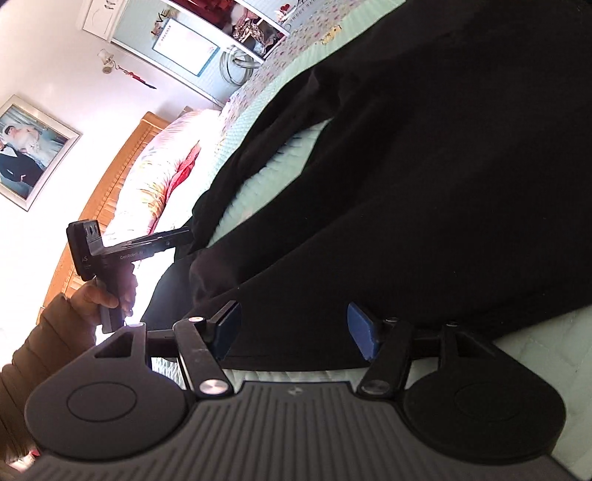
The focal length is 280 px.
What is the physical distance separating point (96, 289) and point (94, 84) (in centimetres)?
238.5

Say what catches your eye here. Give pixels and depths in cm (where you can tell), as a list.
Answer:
- trousers [426,178]
- wooden headboard [107,178]: 146.3 cm

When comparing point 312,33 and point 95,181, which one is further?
point 95,181

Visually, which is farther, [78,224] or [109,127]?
[109,127]

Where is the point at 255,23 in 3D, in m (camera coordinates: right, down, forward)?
(-0.356, -1.870, 1.811)

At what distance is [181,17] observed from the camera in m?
1.664

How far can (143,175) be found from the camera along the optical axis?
1253 millimetres

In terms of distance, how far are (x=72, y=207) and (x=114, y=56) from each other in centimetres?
162.4

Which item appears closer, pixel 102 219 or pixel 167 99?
pixel 102 219

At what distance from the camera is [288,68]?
29.21 inches

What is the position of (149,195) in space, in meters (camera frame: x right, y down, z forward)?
(-0.735, -0.235, 1.233)

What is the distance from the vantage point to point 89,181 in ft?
4.898

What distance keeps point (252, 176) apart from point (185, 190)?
2.441ft

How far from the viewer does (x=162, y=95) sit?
2076mm

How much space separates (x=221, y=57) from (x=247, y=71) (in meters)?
0.292

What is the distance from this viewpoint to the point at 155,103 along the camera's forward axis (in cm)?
200.6

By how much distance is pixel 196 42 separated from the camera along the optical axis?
75.04 inches

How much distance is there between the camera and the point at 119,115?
173.4 cm
